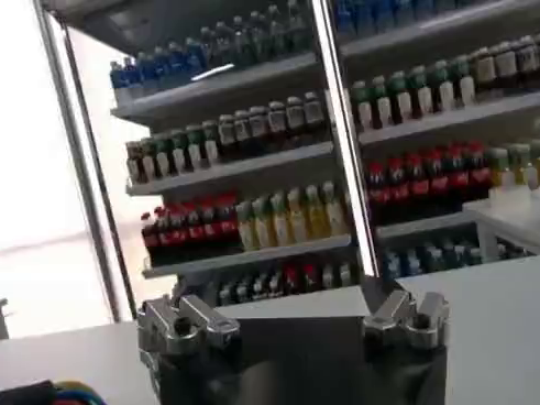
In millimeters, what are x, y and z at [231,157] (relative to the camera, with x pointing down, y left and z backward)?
(-182, 157, -1512)

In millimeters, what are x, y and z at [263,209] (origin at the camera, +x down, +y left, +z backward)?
(29, 25, -1456)

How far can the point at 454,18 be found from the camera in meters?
1.275

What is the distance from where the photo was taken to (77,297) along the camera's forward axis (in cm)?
242.2

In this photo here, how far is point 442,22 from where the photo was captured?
127.8 centimetres

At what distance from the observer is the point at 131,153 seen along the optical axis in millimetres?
1584

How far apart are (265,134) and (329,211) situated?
394mm

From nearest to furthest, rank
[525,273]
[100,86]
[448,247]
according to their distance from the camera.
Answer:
[525,273] → [448,247] → [100,86]

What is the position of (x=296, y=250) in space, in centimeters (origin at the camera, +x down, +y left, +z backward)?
(18.3, -10.2, -139.0)

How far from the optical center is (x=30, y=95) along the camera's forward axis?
2.335 metres

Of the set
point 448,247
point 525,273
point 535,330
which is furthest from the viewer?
point 448,247

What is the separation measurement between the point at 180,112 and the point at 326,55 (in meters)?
0.764

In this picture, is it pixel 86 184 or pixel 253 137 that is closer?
pixel 253 137

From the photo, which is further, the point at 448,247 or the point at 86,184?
the point at 86,184

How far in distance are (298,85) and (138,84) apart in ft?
2.271

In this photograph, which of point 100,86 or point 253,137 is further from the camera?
point 100,86

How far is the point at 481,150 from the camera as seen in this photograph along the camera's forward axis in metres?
1.286

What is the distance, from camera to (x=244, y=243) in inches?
57.45

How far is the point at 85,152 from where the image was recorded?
2.295 metres

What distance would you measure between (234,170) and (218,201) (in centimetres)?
16.7

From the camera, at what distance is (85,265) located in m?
2.385

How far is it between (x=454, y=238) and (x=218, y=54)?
1.203 metres

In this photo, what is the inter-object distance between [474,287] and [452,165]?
0.895 m
